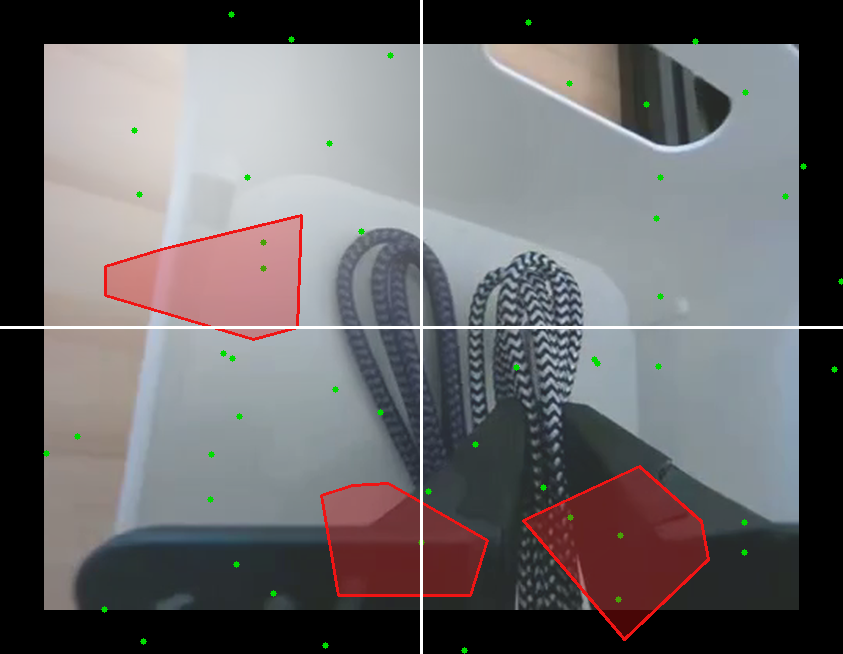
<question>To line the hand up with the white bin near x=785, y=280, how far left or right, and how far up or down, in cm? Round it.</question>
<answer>right by 6 cm, up by 2 cm</answer>
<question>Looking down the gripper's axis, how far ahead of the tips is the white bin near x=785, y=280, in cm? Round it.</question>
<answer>3 cm</answer>
